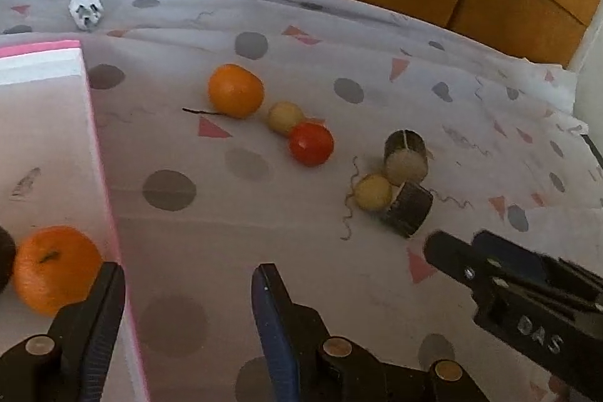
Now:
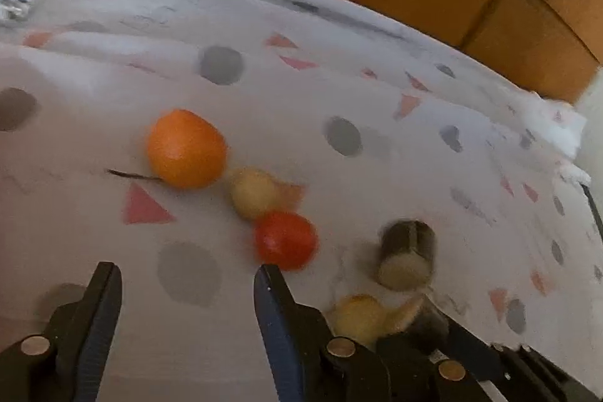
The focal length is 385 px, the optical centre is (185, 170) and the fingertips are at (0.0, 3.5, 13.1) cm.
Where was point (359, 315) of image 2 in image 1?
[371, 185]
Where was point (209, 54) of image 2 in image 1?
[241, 37]
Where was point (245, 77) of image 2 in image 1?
[270, 52]
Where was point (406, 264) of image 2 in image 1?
[403, 158]
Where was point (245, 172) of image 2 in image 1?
[279, 103]
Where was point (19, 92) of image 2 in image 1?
[108, 66]
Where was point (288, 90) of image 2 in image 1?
[303, 59]
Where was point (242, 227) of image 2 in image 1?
[279, 139]
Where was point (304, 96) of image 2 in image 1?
[315, 63]
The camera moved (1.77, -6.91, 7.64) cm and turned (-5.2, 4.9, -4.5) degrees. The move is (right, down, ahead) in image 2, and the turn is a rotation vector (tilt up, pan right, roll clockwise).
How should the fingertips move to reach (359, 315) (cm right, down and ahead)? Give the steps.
Match in image 1: (371, 185)
Lens distortion: too large to triangulate
Estimated depth ≈ 15.6 cm
Right of the camera ≈ 8.1 cm
Down from the camera ≈ 6.7 cm
From the fingertips = (right, down, depth) − fingertips = (8.1, 6.7, 15.6) − (0.0, 3.5, 13.1) = (8.1, 3.2, 2.5) cm
Between the fingers? no
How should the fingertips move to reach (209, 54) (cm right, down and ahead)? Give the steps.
Match in image 1: (241, 37)
Lens distortion: too large to triangulate
Estimated depth ≈ 24.4 cm
Right of the camera ≈ 1.6 cm
Down from the camera ≈ -7.6 cm
From the fingertips = (right, down, depth) − fingertips = (1.6, -7.6, 24.4) − (0.0, 3.5, 13.1) = (1.6, -11.1, 11.3) cm
Between the fingers? no
